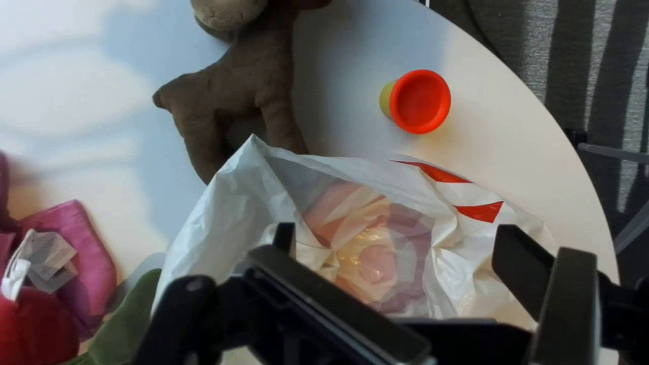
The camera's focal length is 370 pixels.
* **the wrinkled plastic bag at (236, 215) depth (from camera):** 277 mm.
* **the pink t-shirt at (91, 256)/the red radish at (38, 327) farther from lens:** The pink t-shirt.
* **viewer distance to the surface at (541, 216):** 413 mm.
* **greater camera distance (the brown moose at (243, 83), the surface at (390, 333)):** The brown moose at (243, 83).
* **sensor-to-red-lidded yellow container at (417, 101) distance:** 310 mm.
